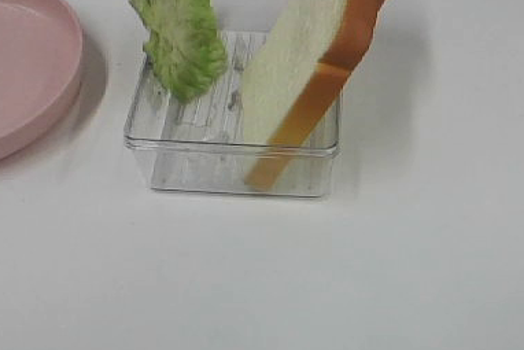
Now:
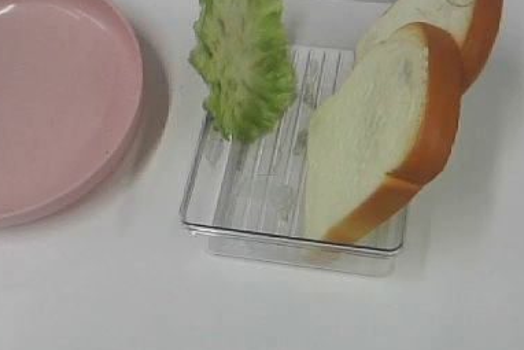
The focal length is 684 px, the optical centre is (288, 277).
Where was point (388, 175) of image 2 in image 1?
[320, 61]
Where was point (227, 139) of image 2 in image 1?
[165, 91]
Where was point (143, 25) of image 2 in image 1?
[79, 20]
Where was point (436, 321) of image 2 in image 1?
[374, 231]
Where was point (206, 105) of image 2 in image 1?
[146, 48]
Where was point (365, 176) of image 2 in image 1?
[299, 77]
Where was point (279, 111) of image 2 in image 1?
[212, 77]
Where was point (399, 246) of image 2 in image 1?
[336, 144]
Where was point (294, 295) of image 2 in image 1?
[237, 220]
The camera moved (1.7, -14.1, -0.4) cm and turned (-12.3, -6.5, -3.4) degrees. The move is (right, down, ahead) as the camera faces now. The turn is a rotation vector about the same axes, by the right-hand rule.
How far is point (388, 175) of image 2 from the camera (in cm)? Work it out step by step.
In image 1: (320, 61)
Lens distortion: small
Corrected for the turn = (320, 61) rotated by (12.3, 6.5, 3.4) degrees = (425, -115)
Disparity in y = -115 - 175 = -290 px
Pixels from centre = -115 - 277 = -392 px
Depth = (focal length * move down - pixels from centre * move ahead) / disparity = (684 * (-14.1) - (-392) * (-0.4)) / (-290) = (-9644.4 - 156.8) / (-290) = -9801.2 / (-290) = 33.8 cm
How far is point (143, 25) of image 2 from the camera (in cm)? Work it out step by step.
In image 1: (79, 20)
Lens distortion: small
Corrected for the turn = (79, 20) rotated by (12.3, 6.5, 3.4) degrees = (164, -166)
Disparity in y = -166 - 25 = -191 px
Pixels from centre = -166 - 277 = -443 px
Depth = (focal length * move down - pixels from centre * move ahead) / disparity = (684 * (-14.1) - (-443) * (-0.4)) / (-191) = (-9644.4 - 177.2) / (-191) = -9821.6 / (-191) = 51.4 cm
